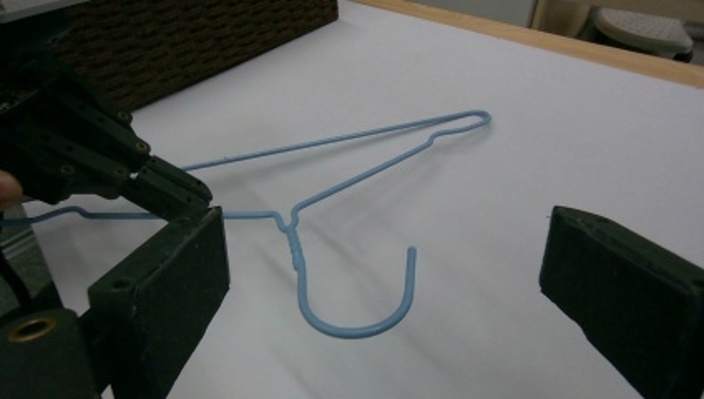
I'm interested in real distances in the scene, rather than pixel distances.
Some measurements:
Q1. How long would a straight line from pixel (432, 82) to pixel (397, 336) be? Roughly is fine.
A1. Around 0.27 metres.

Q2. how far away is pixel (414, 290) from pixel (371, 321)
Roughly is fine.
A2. Around 0.03 metres.

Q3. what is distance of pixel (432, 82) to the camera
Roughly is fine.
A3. Around 0.38 metres.

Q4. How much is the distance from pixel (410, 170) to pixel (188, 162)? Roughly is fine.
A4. Around 0.20 metres.

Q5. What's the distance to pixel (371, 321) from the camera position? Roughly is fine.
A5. Around 0.20 metres.

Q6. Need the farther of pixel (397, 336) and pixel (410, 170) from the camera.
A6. Pixel (410, 170).

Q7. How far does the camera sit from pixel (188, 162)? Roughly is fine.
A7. Around 0.32 metres.

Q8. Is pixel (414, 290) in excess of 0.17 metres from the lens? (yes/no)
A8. Yes.

